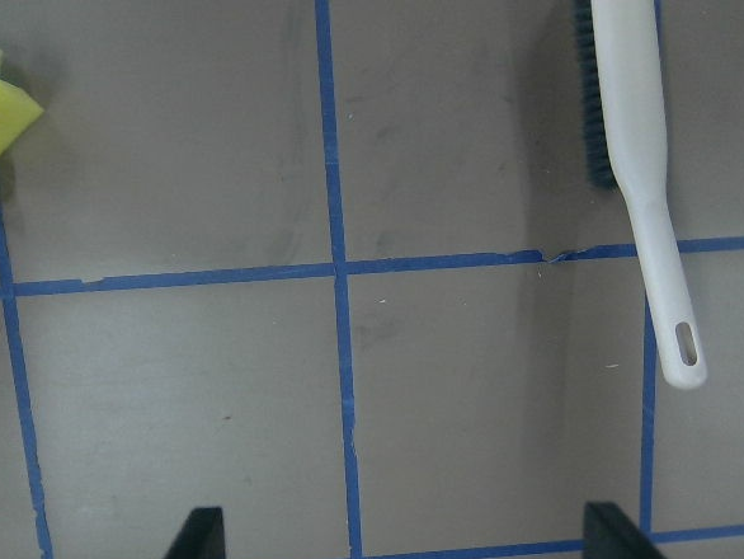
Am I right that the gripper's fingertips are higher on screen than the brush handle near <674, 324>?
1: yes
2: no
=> 2
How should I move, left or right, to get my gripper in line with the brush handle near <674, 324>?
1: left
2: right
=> 2
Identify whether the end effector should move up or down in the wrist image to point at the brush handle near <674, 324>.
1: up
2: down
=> 1
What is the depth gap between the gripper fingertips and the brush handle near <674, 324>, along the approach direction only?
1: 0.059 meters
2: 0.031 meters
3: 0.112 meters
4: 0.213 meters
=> 4
